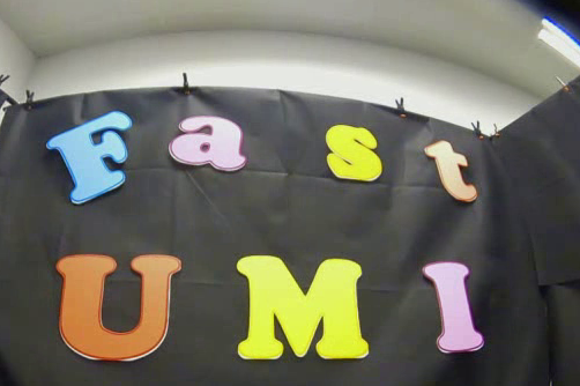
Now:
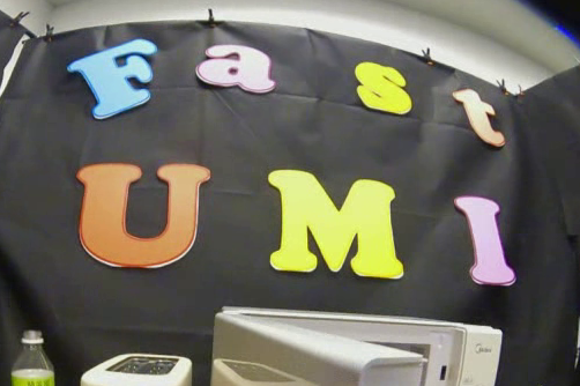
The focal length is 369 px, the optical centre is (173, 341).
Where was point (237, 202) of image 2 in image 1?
[207, 292]
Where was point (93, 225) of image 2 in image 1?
[71, 319]
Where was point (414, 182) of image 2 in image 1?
[381, 254]
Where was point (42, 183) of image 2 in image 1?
[24, 271]
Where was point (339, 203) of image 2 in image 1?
[305, 287]
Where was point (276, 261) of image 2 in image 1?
[244, 351]
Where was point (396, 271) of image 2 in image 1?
[361, 350]
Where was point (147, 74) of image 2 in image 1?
[122, 153]
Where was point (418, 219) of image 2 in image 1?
[385, 293]
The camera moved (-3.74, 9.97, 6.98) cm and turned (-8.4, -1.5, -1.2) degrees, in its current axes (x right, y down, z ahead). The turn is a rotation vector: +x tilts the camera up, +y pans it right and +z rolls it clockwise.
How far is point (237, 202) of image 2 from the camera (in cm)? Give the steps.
Same point in image 1: (207, 292)
Lens distortion: too large to triangulate
Estimated depth: about 78.3 cm
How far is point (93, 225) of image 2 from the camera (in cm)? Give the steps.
Same point in image 1: (71, 319)
Lens distortion: too large to triangulate
Estimated depth: about 79.0 cm
